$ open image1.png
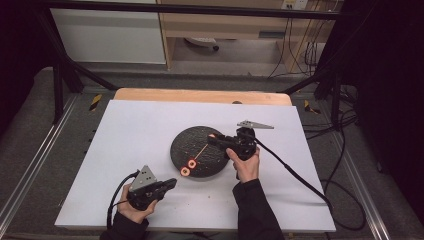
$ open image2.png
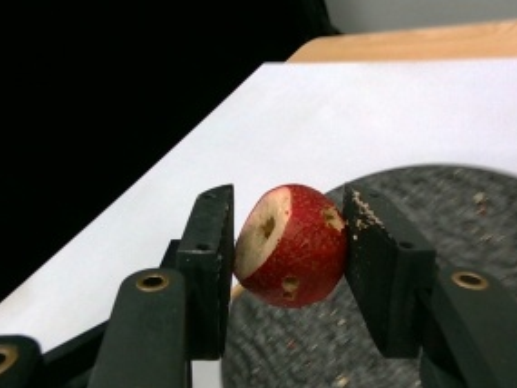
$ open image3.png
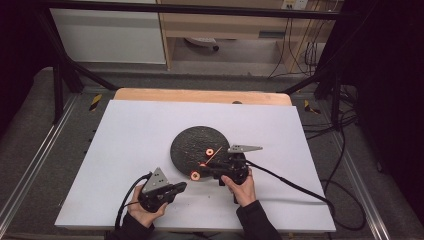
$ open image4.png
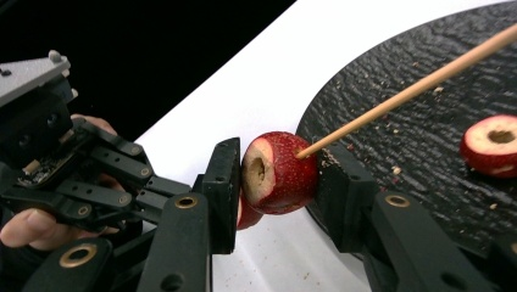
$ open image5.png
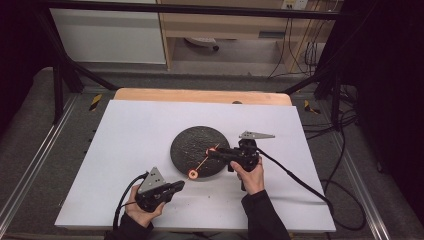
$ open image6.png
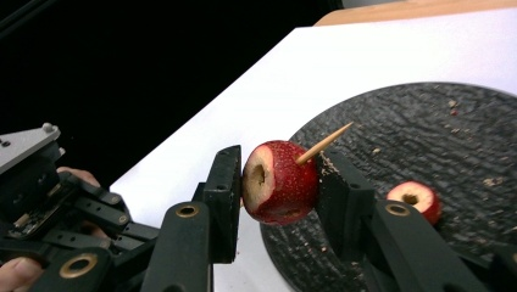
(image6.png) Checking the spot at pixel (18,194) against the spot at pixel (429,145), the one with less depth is the spot at pixel (18,194).
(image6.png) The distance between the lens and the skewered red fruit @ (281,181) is 84 mm.
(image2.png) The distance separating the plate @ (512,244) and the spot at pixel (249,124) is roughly 333 mm.
